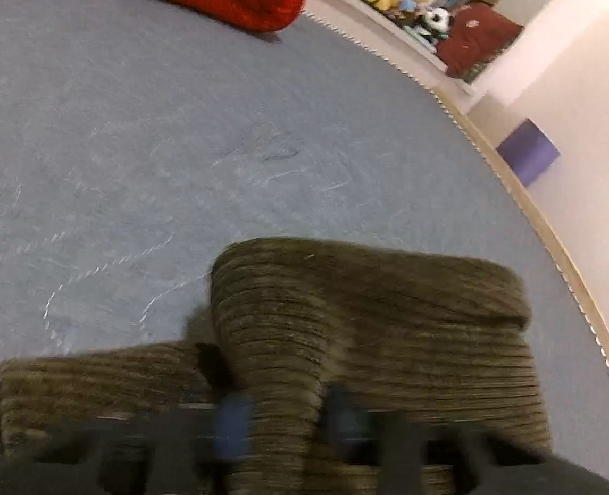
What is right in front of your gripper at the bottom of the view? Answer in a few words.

brown ribbed fabric

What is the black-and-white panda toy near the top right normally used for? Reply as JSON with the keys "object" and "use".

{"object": "panda toy", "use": "playing"}

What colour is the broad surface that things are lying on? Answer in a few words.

blue-grey

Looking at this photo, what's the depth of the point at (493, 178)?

108.5 cm.

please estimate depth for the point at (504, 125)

153.2 cm.

